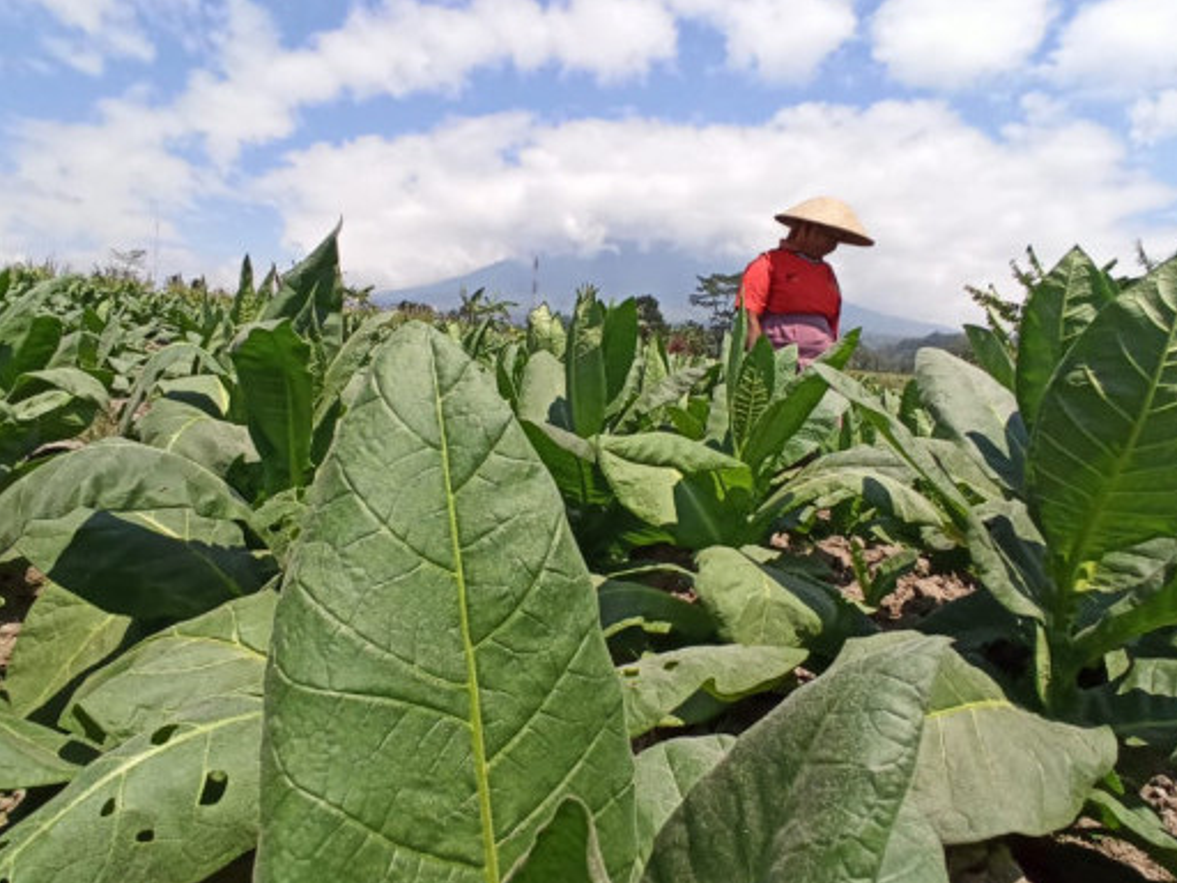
Is the conical straw hat less than 800 centimetres from the camera? Reply YES or NO. -> YES
Let me know the depth of the farmer. Answer in centimetres. -> 458.5 centimetres
Is the red shirt nearer the camera than the surface at x=380, y=599, or is it the reverse? -> the surface at x=380, y=599
i need the depth for the surface at x=536, y=640
Answer in centimetres. -> 116.1 centimetres
